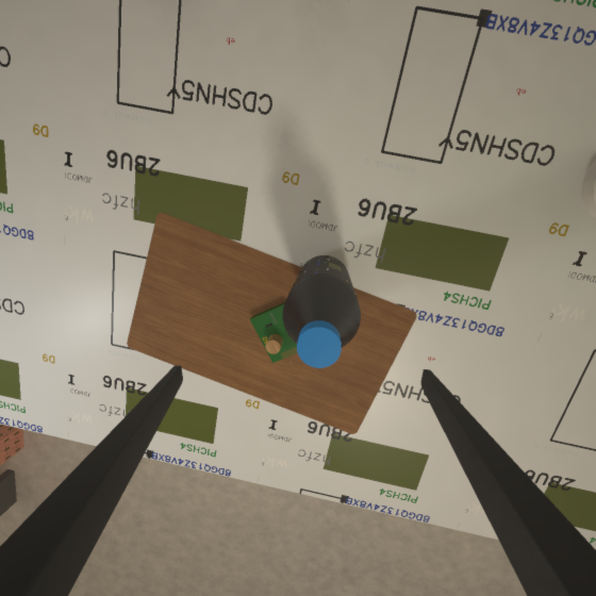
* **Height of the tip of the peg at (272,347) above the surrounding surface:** 0.9 inches
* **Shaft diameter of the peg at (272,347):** 0.8 inches
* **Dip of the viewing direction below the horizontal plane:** 74°
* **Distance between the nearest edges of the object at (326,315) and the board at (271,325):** 1.0 inches
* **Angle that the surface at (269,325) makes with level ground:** 0°
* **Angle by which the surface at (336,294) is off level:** 64°
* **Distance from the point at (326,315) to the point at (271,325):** 8.2 inches
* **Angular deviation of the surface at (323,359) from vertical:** 90°
